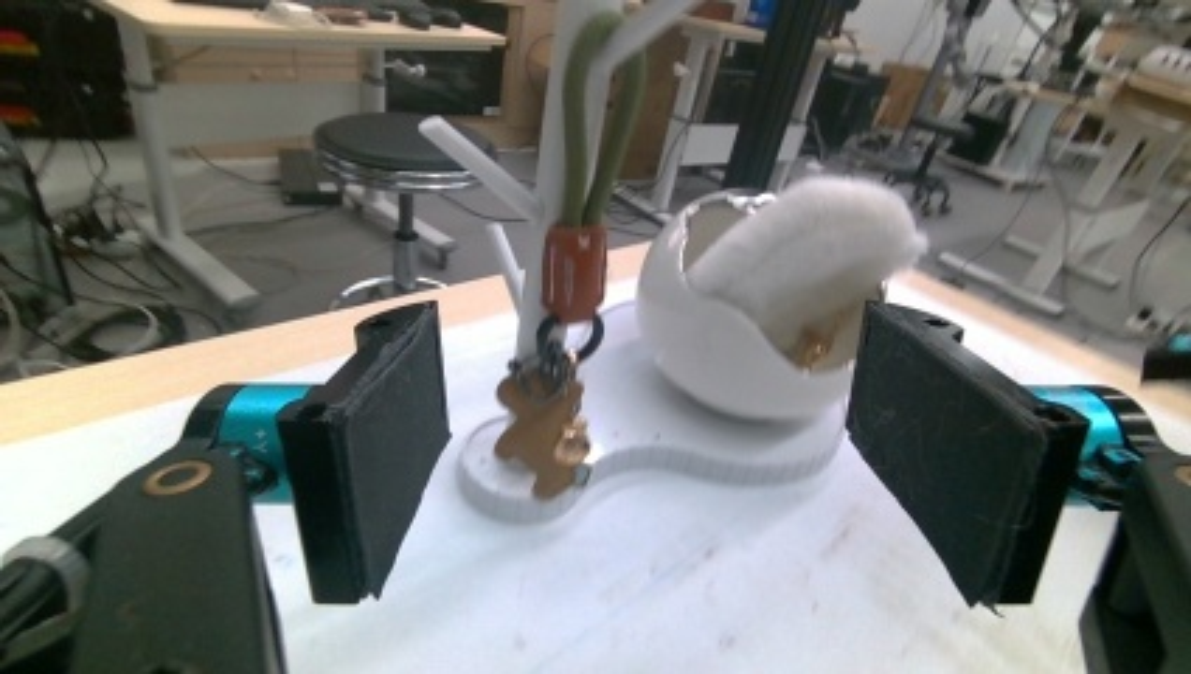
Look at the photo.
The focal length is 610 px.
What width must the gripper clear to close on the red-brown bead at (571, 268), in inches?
0.9 in
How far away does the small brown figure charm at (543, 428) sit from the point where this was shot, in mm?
249 mm
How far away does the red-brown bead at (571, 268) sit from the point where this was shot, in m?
0.210 m
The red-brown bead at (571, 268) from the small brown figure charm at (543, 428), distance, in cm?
7.3 cm
